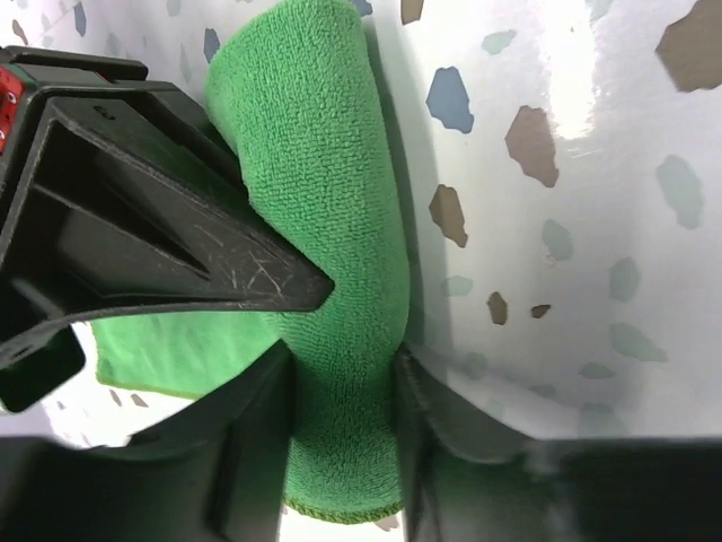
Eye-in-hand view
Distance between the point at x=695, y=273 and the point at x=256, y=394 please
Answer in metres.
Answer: I'd say 0.103 metres.
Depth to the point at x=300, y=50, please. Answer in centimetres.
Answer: Its depth is about 10.9 centimetres.
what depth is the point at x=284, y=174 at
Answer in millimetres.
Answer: Around 114 millimetres.
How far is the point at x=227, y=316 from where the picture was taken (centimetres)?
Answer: Looks like 20.7 centimetres.
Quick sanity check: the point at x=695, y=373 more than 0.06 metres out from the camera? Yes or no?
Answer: yes
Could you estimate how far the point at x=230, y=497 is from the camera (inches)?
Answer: The camera is 2.8 inches from the point at x=230, y=497.
